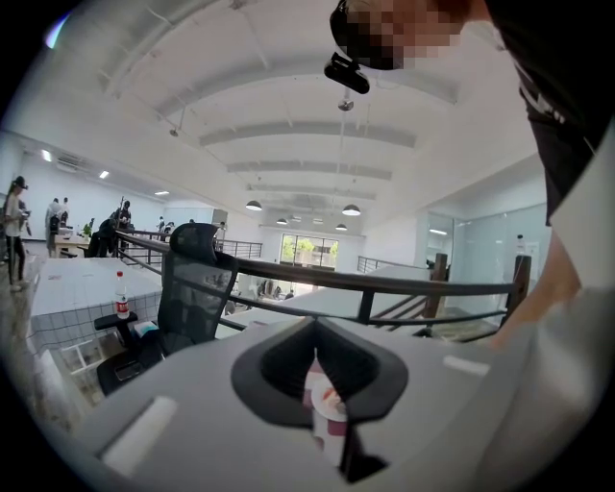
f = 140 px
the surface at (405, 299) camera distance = 201.8 cm.
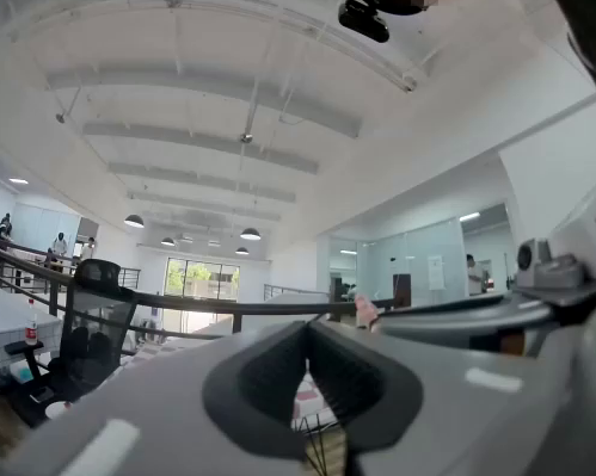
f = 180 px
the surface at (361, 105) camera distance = 222.3 cm.
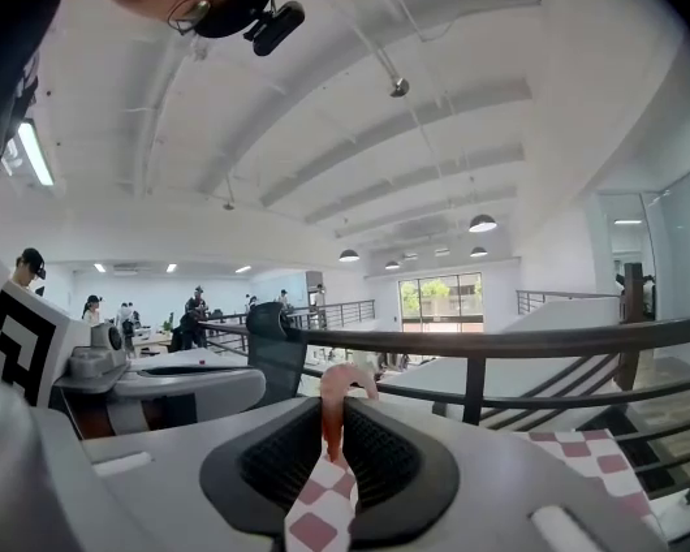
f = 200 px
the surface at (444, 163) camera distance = 352.9 cm.
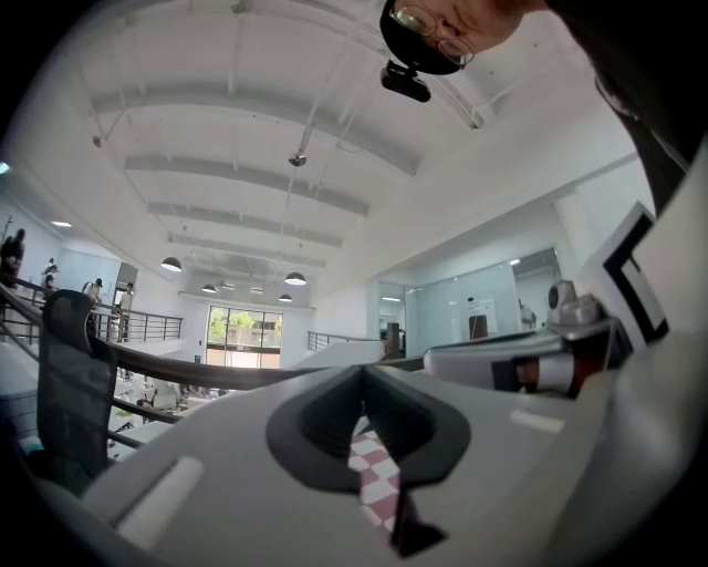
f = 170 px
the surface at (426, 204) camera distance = 228.9 cm.
